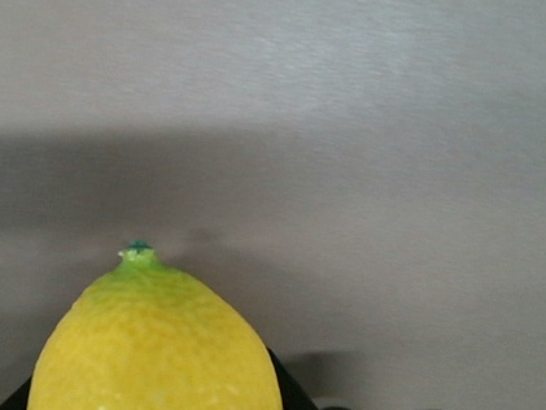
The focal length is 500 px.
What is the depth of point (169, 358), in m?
0.10
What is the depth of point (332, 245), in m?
0.15
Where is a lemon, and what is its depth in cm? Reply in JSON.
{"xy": [154, 392], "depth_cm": 9.8}
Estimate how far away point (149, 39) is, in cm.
13.9
